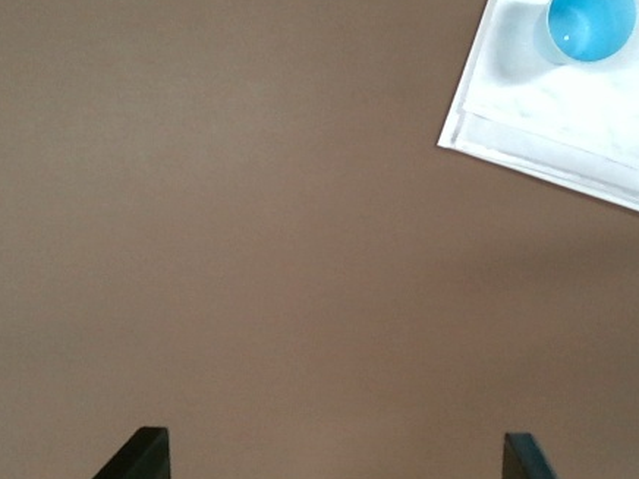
**Question:** How far does the camera sit from the surface at (479, 246) in cm?
**Answer:** 59 cm

**Question:** Guess how far the surface at (12, 309) is from the lens. Measure in cm.
**Answer:** 66 cm

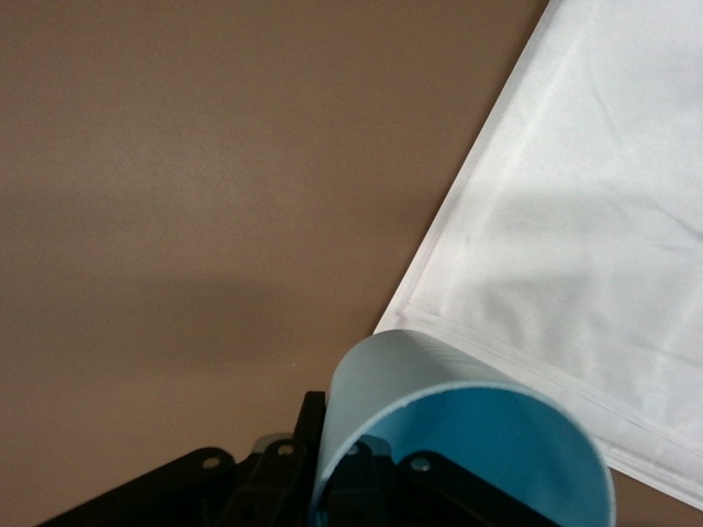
**Question:** How far does the camera sit from the surface at (37, 355) in cm?
**Answer:** 32 cm

**Question:** Guess how far the surface at (120, 436) is from the lens. Measure in cm.
**Answer:** 33 cm

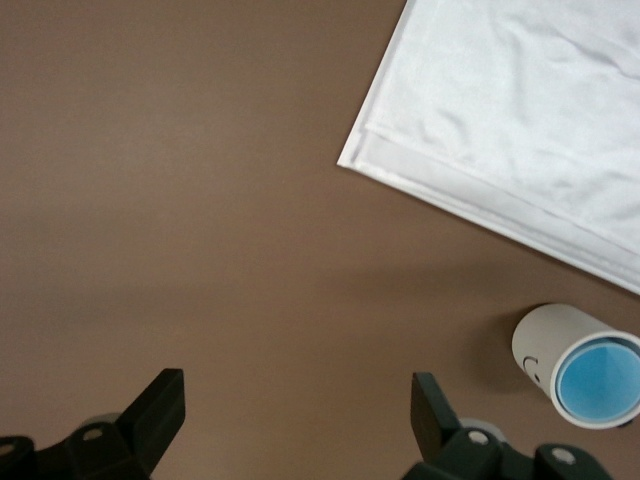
**Question:** How far does the camera sit from the surface at (371, 355) in cm?
**Answer:** 43 cm

**Question:** Guess how far the surface at (95, 248) is from the lens. Measure in cm.
**Answer:** 41 cm

